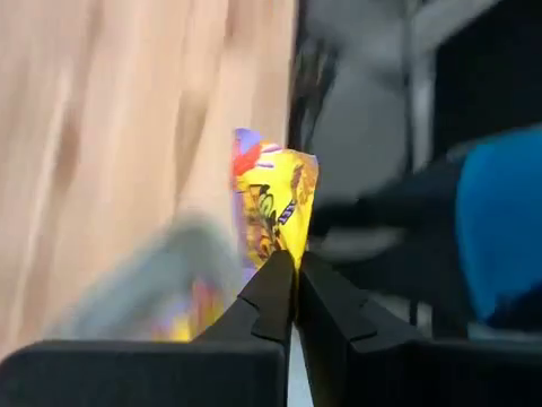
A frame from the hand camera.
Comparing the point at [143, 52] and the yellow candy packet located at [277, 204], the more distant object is the point at [143, 52].
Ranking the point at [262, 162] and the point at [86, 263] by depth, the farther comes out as the point at [86, 263].
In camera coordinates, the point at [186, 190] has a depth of 34 centimeters.
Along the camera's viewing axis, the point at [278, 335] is 6 centimeters out.
